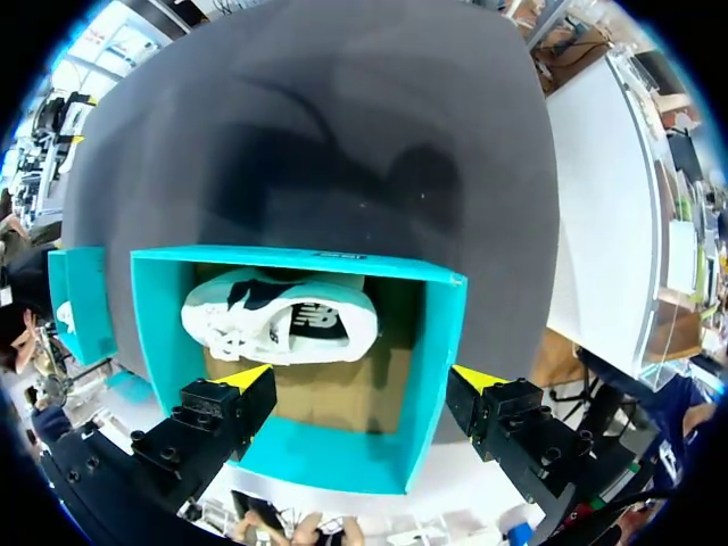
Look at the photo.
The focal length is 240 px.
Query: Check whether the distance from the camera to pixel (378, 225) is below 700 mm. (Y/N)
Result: Y
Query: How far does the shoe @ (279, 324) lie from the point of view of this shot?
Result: approximately 233 mm
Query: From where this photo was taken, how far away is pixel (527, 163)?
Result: approximately 287 mm
